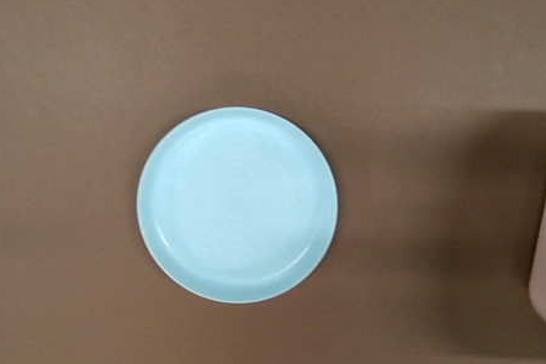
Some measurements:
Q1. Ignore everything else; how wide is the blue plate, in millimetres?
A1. 188 millimeters

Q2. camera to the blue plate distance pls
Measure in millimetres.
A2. 457 millimeters

